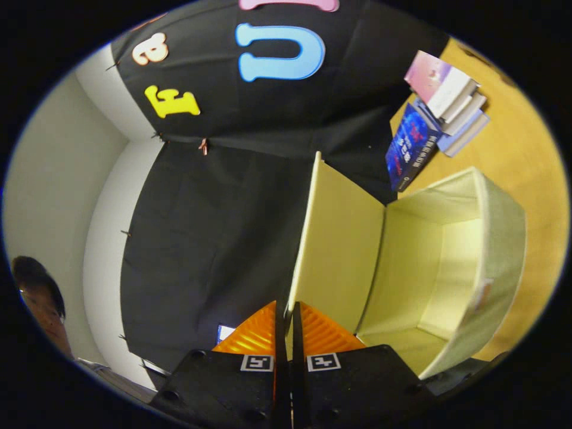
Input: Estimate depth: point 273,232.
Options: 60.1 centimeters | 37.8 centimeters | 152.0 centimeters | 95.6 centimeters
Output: 95.6 centimeters
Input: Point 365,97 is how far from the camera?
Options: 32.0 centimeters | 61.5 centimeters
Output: 61.5 centimeters
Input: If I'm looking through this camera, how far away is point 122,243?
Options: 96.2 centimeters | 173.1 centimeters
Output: 96.2 centimeters
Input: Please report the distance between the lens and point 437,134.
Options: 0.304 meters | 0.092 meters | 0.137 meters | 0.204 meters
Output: 0.304 meters
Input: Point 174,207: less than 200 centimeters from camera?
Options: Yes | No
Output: Yes
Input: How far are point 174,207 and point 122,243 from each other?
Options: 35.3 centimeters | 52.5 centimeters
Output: 52.5 centimeters
